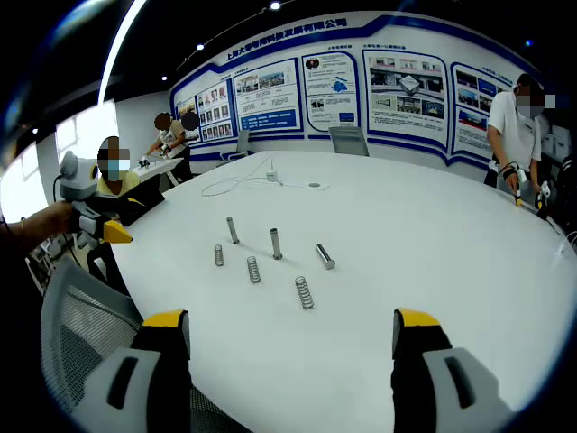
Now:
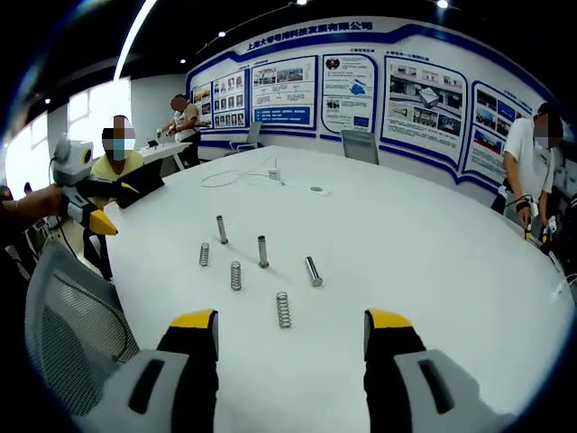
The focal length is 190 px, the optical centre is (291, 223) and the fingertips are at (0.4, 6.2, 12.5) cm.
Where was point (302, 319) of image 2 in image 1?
[321, 301]
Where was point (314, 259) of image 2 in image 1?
[324, 245]
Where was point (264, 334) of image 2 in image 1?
[286, 319]
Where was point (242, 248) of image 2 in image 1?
[254, 245]
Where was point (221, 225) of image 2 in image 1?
[231, 226]
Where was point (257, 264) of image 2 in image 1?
[271, 257]
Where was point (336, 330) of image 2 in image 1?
[355, 306]
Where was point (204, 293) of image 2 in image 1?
[223, 290]
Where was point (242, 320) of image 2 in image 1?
[265, 308]
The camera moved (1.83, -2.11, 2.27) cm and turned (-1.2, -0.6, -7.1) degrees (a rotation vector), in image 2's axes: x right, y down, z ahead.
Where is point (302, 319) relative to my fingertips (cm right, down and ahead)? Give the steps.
Match in image 1: (321, 301)
Lens distortion: too large to triangulate
Estimated depth: about 22.7 cm
Right of the camera: about 1.4 cm
Down from the camera: about 12.7 cm
From the fingertips = (right, down, depth) - fingertips = (1.4, 12.7, 22.7) - (0.4, 6.2, 12.5) = (1.0, 6.5, 10.2) cm
Is that point where the fingertips would close? no
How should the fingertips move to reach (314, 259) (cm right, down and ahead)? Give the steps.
Match in image 1: (324, 245)
Lens distortion: small
With the camera's turn undone = (324, 245) rotated by (1.2, 0.6, 7.1) degrees = (323, 245)
Parallax in y = 245 - 259 = -14 px
Pixels from centre = 245 - 223 = 22 px
Depth = (focal length * move down - pixels from centre * move ahead) / parallax = (190 * (-2.11) - 22 * 2.27) / (-14) = (-400.9 - 49.94) / (-14) = -450.84 / (-14) = 32.2 cm
Right of the camera = (x - centre x) * depth / focal length = (314 - 291) * 32.2 / 190 = 3.9 cm
Down from the camera = (y - centre y) * depth / focal length = (259 - 223) * 32.2 / 190 = 6.1 cm
From the fingertips = (right, down, depth) - fingertips = (3.9, 6.1, 32.2) - (0.4, 6.2, 12.5) = (3.5, -0.1, 19.7) cm
Is that point where the fingertips would close? no
